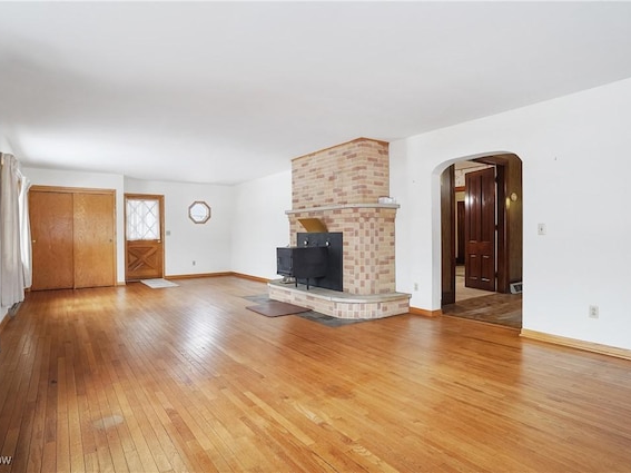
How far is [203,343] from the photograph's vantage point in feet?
12.5

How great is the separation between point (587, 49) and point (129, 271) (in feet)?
30.0

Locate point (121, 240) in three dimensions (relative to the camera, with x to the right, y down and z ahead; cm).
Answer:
(-429, 10, 809)

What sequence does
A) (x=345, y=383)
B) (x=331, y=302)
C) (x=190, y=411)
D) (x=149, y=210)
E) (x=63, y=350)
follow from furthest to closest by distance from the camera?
(x=149, y=210) → (x=331, y=302) → (x=63, y=350) → (x=345, y=383) → (x=190, y=411)

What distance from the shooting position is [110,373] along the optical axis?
300 cm

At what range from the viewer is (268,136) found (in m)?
5.14

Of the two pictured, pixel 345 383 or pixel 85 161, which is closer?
pixel 345 383

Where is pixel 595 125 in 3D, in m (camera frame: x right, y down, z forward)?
(2.62, -1.04, 3.54)

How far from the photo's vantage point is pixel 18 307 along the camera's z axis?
5.56 m

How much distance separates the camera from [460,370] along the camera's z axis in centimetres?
308

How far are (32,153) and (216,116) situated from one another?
3.86 m

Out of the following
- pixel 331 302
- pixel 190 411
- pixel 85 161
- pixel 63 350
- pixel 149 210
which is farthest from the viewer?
pixel 149 210

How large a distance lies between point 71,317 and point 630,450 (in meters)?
5.81

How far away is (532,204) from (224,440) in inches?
147

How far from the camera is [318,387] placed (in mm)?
2728

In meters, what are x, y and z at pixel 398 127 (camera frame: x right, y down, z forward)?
(1.07, -1.40, 4.78)

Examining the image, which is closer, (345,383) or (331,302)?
(345,383)

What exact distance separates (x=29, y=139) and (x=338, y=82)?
15.0ft

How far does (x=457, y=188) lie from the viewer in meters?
11.0

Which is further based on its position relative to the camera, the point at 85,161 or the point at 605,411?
the point at 85,161

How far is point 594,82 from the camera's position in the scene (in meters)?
3.42

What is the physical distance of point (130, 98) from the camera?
3.63 meters

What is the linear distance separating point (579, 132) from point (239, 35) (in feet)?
10.8
